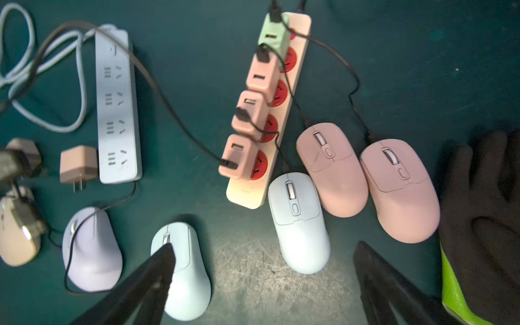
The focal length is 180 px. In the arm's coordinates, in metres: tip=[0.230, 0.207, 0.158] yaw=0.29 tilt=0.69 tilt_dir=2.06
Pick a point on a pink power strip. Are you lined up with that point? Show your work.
Pink power strip: at (245, 194)
Where the gripper would land if lowered straight down: (281, 224)
Gap right in the image ≈ -0.045 m
Gap up in the image ≈ 0.032 m
Image right, in the arm's axes = (cos(yaw), sin(yaw)) = (cos(0.29), sin(0.29)) = (0.958, 0.286)
Image up, in the arm's axes = (-sin(yaw), cos(yaw)) = (-0.286, 0.958)
Move = gap right · image right + gap up · image up = -0.045 · (0.958, 0.286) + 0.032 · (-0.286, 0.958) = (-0.052, 0.018) m
Goal = tip + move = (0.230, 0.207) + (-0.052, 0.018) = (0.178, 0.225) m
Length of the move = √((-0.052)² + 0.018²) = 0.055 m
Lined up (within 0.02 m)? 0.055 ≥ 0.02, so no
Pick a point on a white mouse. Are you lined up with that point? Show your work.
White mouse: at (297, 221)
Where the gripper would land if lowered straight down: (281, 224)
Gap right in the image ≈ 0.019 m
Gap up in the image ≈ 0.003 m
Image right, in the arm's axes = (cos(yaw), sin(yaw)) = (cos(0.29), sin(0.29)) = (0.958, 0.286)
Image up, in the arm's axes = (-sin(yaw), cos(yaw)) = (-0.286, 0.958)
Move = gap right · image right + gap up · image up = 0.019 · (0.958, 0.286) + 0.003 · (-0.286, 0.958) = (0.017, 0.008) m
Goal = tip + move = (0.230, 0.207) + (0.017, 0.008) = (0.247, 0.215) m
Length of the move = √(0.017² + 0.008²) = 0.019 m
Lined up (within 0.02 m)? 0.019 < 0.02, so yes
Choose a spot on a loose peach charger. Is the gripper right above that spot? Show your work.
Loose peach charger: at (78, 163)
Where the gripper would land if lowered straight down: (281, 224)
Gap right in the image ≈ -0.300 m
Gap up in the image ≈ 0.072 m
Image right, in the arm's axes = (cos(yaw), sin(yaw)) = (cos(0.29), sin(0.29)) = (0.958, 0.286)
Image up, in the arm's axes = (-sin(yaw), cos(yaw)) = (-0.286, 0.958)
Move = gap right · image right + gap up · image up = -0.300 · (0.958, 0.286) + 0.072 · (-0.286, 0.958) = (-0.308, -0.017) m
Goal = tip + move = (0.230, 0.207) + (-0.308, -0.017) = (-0.078, 0.190) m
Length of the move = √((-0.308)² + (-0.017)²) = 0.308 m
Lined up (within 0.02 m)? 0.308 ≥ 0.02, so no
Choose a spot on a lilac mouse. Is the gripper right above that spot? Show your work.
Lilac mouse: at (90, 250)
Where the gripper would land if lowered straight down: (281, 224)
Gap right in the image ≈ -0.252 m
Gap up in the image ≈ -0.039 m
Image right, in the arm's axes = (cos(yaw), sin(yaw)) = (cos(0.29), sin(0.29)) = (0.958, 0.286)
Image up, in the arm's axes = (-sin(yaw), cos(yaw)) = (-0.286, 0.958)
Move = gap right · image right + gap up · image up = -0.252 · (0.958, 0.286) + (-0.039) · (-0.286, 0.958) = (-0.230, -0.109) m
Goal = tip + move = (0.230, 0.207) + (-0.230, -0.109) = (0.000, 0.098) m
Length of the move = √((-0.230)² + (-0.109)²) = 0.255 m
Lined up (within 0.02 m)? 0.255 ≥ 0.02, so no
